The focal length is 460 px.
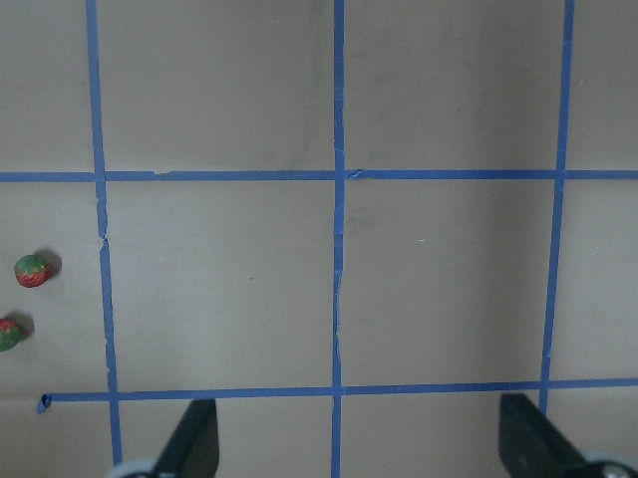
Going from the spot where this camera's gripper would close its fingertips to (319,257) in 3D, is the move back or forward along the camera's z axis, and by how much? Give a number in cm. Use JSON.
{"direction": "forward", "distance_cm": 33.5}

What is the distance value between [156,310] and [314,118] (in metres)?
0.263

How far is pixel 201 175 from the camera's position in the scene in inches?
18.74

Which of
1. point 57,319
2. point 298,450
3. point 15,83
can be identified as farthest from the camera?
point 298,450

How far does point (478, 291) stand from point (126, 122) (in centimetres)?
41.1

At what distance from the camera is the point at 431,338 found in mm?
516

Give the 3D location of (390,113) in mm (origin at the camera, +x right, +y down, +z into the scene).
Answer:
(72, -132, 477)

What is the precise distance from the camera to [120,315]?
19.39 inches

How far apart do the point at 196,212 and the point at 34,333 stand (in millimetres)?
217

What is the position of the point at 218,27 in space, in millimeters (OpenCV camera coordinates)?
(-100, -210, 456)

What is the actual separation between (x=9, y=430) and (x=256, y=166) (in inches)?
15.66

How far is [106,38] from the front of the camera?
1.482 feet

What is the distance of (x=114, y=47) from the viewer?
0.453 meters

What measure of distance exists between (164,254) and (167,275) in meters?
0.023

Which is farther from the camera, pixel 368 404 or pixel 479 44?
pixel 368 404

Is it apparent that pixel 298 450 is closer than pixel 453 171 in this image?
No

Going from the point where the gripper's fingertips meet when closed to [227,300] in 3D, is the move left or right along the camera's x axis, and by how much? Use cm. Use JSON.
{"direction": "left", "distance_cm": 11.1}

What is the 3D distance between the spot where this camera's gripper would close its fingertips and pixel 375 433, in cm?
40.7

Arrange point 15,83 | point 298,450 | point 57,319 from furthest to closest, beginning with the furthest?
point 298,450 → point 57,319 → point 15,83

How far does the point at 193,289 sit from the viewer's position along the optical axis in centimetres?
49.3

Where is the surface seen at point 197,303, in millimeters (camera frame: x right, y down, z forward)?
(-131, 67, 495)

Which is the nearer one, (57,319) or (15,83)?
(15,83)

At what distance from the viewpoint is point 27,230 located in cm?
47.4

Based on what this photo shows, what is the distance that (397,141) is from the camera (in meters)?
0.482

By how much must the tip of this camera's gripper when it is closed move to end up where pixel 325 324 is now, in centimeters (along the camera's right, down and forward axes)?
(-0.7, 3.4, 34.6)

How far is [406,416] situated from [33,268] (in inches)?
16.78

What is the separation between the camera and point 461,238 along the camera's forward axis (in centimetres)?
50.1
